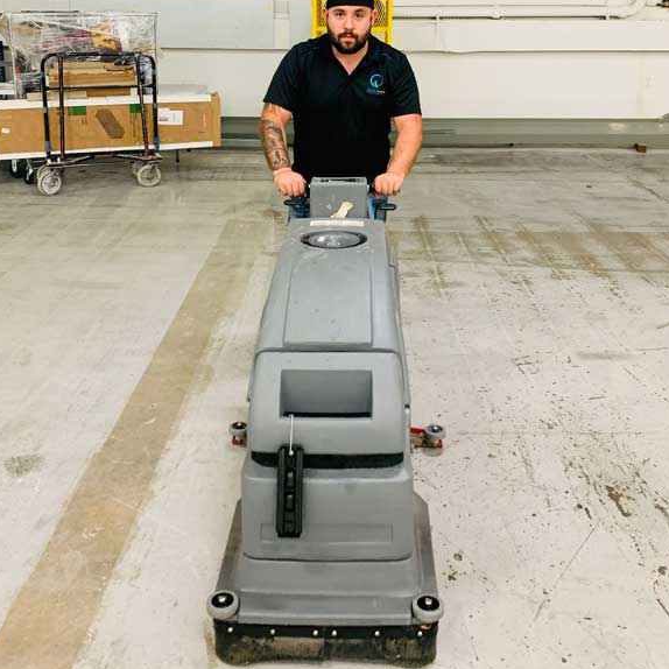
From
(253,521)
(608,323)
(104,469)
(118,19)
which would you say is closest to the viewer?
(253,521)

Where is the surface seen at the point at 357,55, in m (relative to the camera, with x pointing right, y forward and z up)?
(0.06, 2.19, 0.76)

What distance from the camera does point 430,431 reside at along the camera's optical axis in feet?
7.05

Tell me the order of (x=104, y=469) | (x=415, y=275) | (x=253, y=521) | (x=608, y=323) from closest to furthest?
(x=253, y=521), (x=104, y=469), (x=608, y=323), (x=415, y=275)

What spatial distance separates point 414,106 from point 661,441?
3.81ft

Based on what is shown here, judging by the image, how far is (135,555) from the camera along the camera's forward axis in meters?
1.73

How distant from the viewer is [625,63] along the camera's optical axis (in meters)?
6.91

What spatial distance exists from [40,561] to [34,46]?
4252 millimetres

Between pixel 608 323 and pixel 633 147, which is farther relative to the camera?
pixel 633 147

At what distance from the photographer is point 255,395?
1.37 metres

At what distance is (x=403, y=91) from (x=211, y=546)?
4.35ft

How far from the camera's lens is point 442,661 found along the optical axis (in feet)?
4.75

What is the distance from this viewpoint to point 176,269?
3.66 meters

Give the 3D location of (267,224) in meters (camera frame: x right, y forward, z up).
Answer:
(-0.37, 4.45, 0.61)

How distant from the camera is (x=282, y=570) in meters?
1.43

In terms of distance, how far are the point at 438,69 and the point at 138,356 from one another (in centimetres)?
506

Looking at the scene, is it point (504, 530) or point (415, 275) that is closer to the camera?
point (504, 530)

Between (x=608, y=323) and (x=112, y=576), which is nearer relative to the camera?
(x=112, y=576)

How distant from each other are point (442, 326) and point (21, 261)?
79.5 inches

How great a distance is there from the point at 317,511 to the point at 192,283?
7.30ft

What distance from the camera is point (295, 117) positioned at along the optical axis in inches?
91.5

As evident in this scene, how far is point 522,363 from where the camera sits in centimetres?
271

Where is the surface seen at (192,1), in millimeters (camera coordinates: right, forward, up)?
(-1169, 6637, 2749)
